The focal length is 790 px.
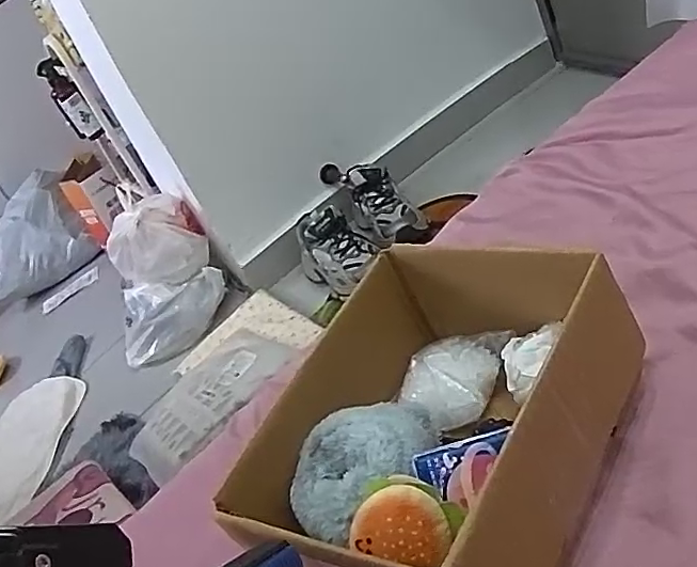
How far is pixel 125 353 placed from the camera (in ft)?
5.513

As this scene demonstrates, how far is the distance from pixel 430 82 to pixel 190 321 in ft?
2.339

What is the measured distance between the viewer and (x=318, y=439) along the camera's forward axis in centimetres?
43.5

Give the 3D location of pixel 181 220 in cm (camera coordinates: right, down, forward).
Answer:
(-33.4, -12.6, 156.5)

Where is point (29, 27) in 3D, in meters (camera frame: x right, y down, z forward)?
(-1.033, -0.794, 2.276)

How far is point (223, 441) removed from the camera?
0.577m

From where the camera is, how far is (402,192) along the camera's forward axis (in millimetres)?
1678

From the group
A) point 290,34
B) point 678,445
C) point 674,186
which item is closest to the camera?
point 678,445

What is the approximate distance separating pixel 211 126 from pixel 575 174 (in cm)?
100.0

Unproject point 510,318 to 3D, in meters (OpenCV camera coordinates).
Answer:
(0.097, 0.021, 0.472)

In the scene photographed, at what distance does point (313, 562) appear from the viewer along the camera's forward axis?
1.179ft

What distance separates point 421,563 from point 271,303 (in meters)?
1.189

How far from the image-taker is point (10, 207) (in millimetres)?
2256

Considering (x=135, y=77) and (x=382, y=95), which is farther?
(x=382, y=95)

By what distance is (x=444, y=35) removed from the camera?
1.681m

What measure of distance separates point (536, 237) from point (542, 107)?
1.217 metres

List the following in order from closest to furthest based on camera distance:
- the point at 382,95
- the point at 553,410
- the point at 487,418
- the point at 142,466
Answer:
the point at 553,410 < the point at 487,418 < the point at 142,466 < the point at 382,95

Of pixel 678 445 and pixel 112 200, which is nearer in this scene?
pixel 678 445

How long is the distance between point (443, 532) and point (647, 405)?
0.148m

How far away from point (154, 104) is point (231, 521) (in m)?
1.169

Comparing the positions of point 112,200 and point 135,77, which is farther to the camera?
point 112,200

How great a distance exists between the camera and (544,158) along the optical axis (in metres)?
0.660

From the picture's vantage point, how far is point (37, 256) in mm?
2108
